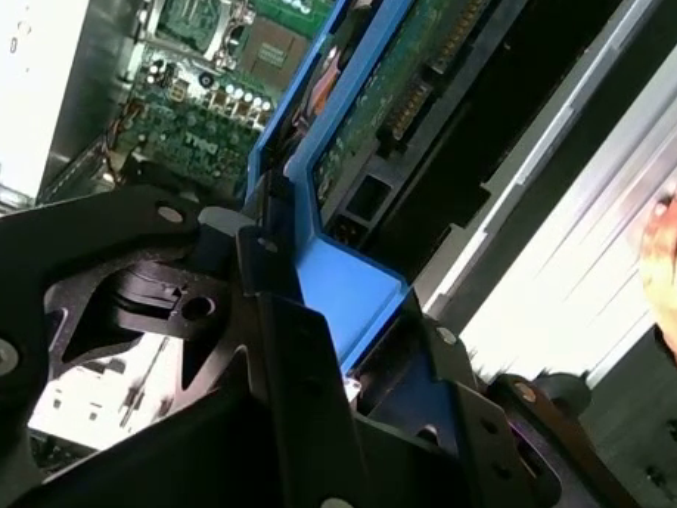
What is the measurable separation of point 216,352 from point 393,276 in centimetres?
4.5

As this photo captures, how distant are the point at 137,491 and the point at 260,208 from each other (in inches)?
3.55

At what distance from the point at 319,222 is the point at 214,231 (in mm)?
26

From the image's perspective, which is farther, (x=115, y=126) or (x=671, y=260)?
(x=671, y=260)

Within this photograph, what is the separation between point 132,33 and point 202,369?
1.184 ft

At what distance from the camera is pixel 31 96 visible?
0.292 metres

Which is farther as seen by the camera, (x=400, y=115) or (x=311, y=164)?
(x=311, y=164)

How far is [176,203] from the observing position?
11.1 cm

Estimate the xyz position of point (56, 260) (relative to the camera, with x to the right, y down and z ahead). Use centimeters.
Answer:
(-4.1, 0.1, 8.2)

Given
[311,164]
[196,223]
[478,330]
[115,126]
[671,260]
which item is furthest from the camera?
[478,330]

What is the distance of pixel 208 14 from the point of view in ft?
1.334

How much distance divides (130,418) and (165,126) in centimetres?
31.3

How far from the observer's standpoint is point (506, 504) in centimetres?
8.4

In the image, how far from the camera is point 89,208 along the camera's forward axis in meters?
0.096

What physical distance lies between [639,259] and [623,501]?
0.486 meters

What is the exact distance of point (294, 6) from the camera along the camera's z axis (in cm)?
40.9

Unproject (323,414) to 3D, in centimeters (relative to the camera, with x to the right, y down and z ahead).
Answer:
(-0.2, 2.2, 7.9)

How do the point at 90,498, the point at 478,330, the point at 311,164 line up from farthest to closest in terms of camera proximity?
the point at 478,330 → the point at 311,164 → the point at 90,498

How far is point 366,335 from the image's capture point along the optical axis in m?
0.134

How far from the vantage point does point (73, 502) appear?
58 millimetres

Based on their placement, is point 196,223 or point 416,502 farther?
point 196,223

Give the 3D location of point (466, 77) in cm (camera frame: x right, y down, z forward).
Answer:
(2.6, -3.5, 12.1)

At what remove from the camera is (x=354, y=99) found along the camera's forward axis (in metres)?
0.150
